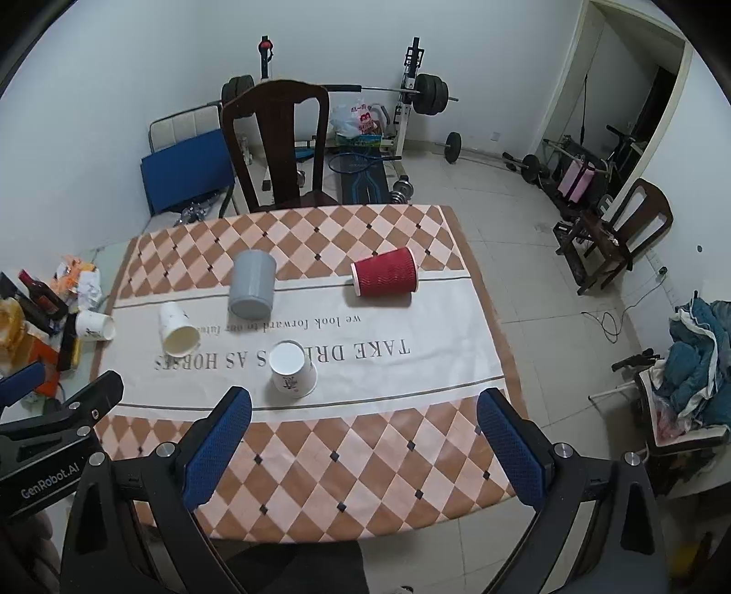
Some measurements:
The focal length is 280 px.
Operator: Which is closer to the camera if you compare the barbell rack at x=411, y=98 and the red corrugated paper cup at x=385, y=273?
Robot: Should be the red corrugated paper cup.
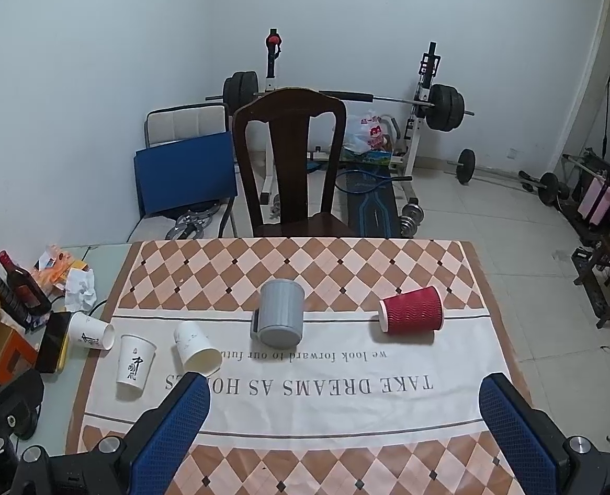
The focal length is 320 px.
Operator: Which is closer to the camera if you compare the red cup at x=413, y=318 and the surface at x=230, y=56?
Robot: Should be the red cup at x=413, y=318.
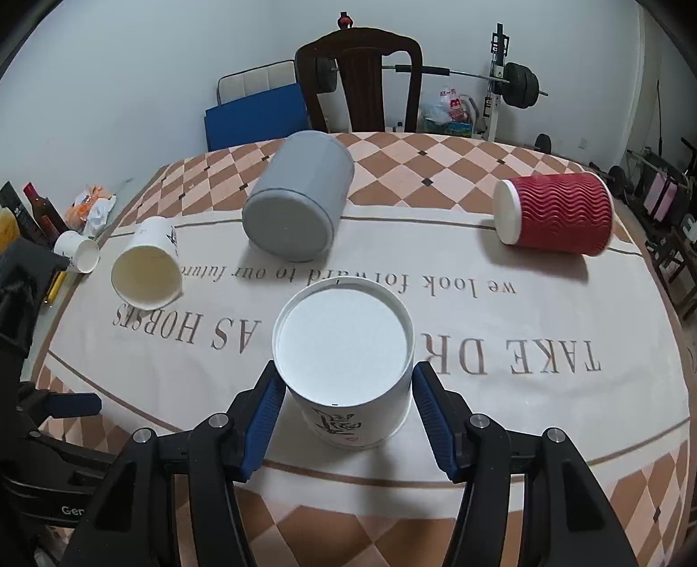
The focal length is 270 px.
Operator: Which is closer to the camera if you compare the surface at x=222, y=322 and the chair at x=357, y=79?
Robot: Should be the surface at x=222, y=322.
